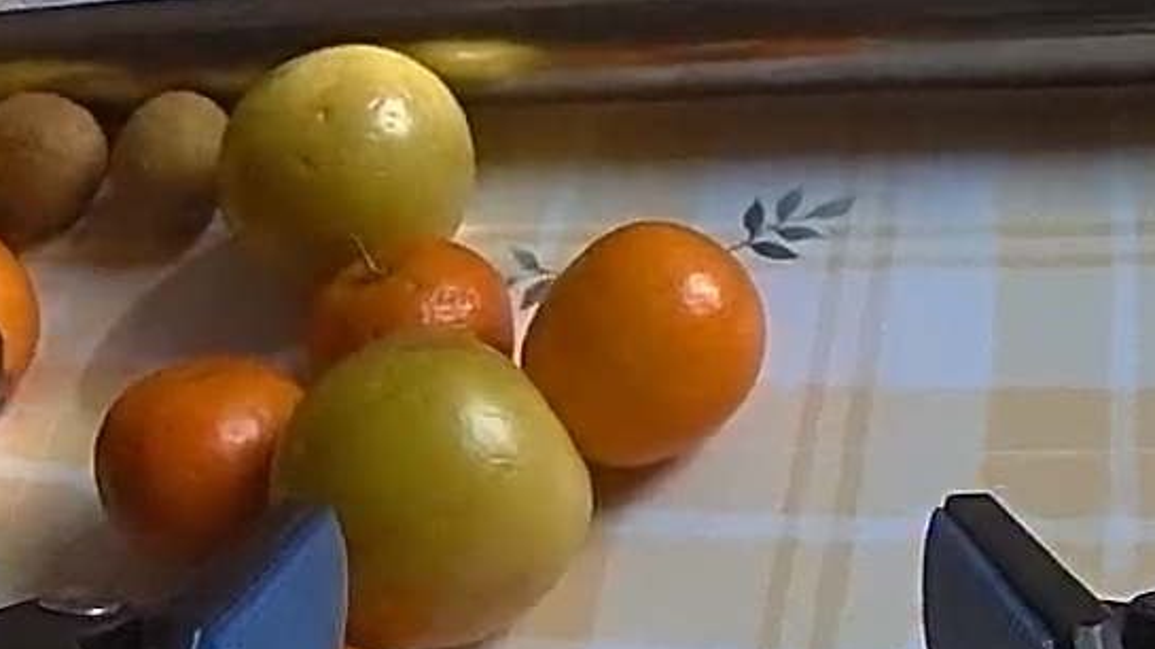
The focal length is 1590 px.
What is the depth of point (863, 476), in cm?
24.1
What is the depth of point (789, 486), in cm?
24.3
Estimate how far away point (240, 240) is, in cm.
29.1
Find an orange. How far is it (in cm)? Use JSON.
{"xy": [651, 323], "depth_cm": 23.7}
